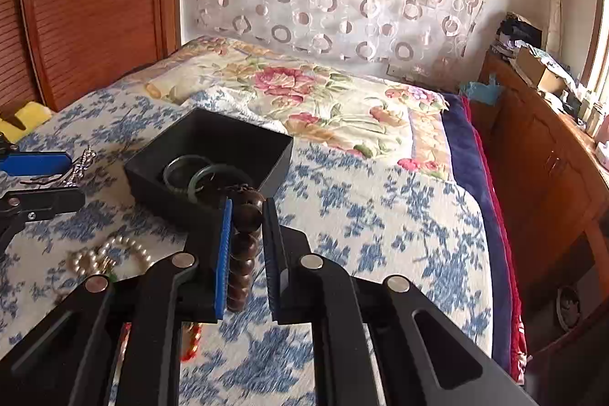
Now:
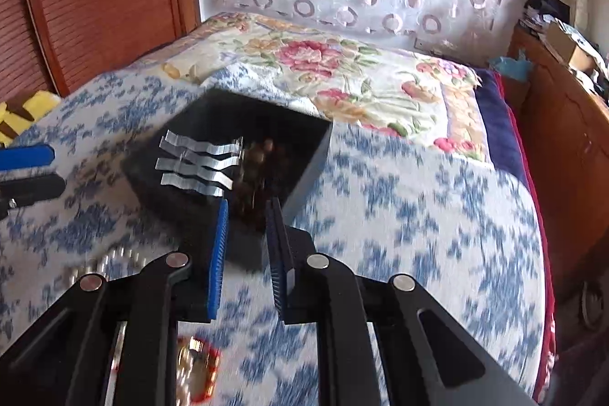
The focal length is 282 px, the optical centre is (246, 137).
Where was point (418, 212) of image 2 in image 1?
[367, 212]
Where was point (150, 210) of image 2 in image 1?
[144, 207]
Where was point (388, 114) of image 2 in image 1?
[355, 137]
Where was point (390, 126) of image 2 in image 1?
[356, 148]
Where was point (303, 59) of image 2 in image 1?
[277, 84]
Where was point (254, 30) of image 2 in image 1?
[232, 55]
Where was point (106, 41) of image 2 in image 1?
[92, 58]
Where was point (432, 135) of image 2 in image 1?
[396, 156]
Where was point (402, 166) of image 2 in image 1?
[354, 176]
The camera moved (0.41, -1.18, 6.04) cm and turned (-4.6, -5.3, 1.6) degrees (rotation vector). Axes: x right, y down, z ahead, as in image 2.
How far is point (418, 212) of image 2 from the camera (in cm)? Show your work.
Match in image 1: (367, 212)
Lens distortion: too large to triangulate
Depth ≈ 21.5 cm
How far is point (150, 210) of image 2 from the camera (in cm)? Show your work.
Match in image 1: (144, 207)
Lens distortion: too large to triangulate
Depth ≈ 23.1 cm
